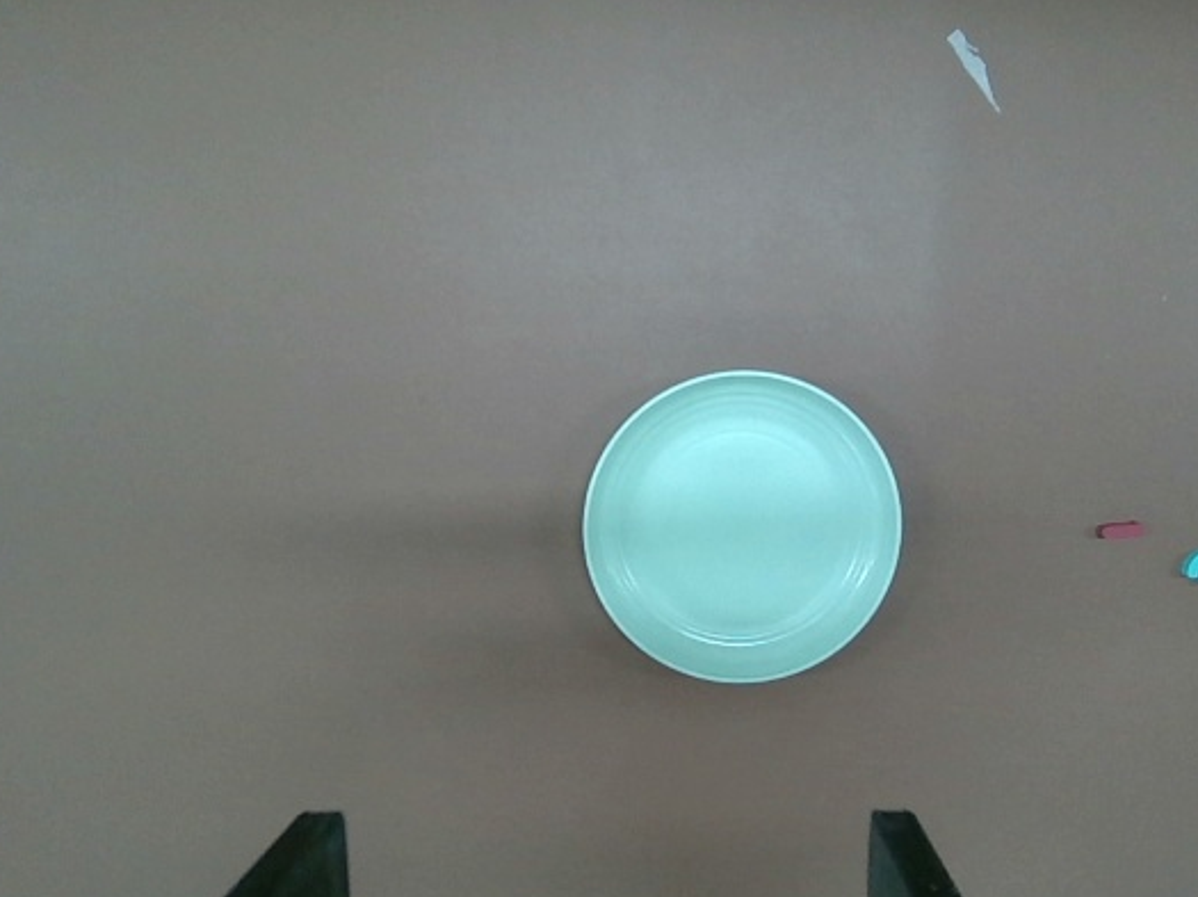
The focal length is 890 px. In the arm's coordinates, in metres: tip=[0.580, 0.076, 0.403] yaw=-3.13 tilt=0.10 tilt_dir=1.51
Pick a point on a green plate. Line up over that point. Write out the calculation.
Green plate: pixel (742, 523)
Going straight down, the gripper lands at: (654, 473)
Error right in the image ~ 0.055 m
Error up in the image ~ -0.035 m
Image right, in the arm's axes = (cos(yaw), sin(yaw)) = (cos(-3.13), sin(-3.13)) = (-1.000, -0.012)
Image up, in the arm's axes = (-sin(yaw), cos(yaw)) = (0.012, -1.000)
Move = error right * image right + error up * image up = 0.055 * (-1.000, -0.012) + (-0.035) * (0.012, -1.000) = (-0.055, 0.034) m
New position = tip + move = (0.580, 0.076) + (-0.055, 0.034) = (0.525, 0.110) m
Distance to move = sqrt((-0.055)**2 + 0.034**2) = 0.065 m
Lined up to begin with (within 0.02 m)? 0.065 >= 0.02, so no
